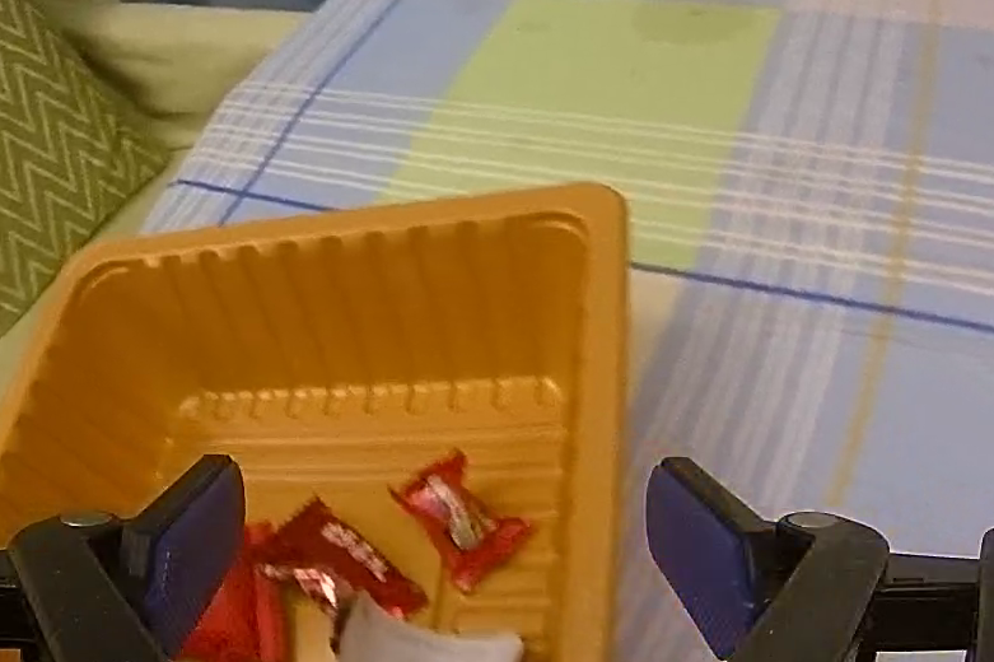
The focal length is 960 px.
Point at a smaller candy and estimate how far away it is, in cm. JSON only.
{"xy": [472, 541], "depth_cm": 28.3}
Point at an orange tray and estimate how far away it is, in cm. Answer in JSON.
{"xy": [337, 352], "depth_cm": 34.8}
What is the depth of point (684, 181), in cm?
38.2
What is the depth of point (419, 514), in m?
0.29
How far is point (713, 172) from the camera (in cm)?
37.9
